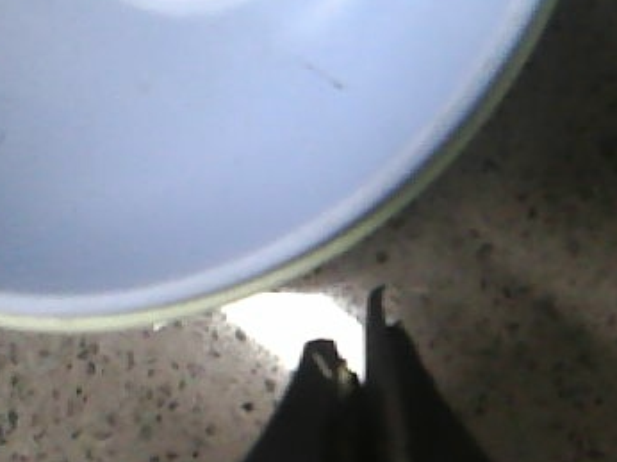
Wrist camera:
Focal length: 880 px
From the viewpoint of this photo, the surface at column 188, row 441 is 16.8 centimeters away.
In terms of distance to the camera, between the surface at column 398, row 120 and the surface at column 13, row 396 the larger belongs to the surface at column 13, row 396.
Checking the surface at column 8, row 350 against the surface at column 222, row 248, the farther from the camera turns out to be the surface at column 8, row 350.
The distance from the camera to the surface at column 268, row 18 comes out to 16.2 centimeters.
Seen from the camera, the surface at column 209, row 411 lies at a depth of 16.7 centimeters.
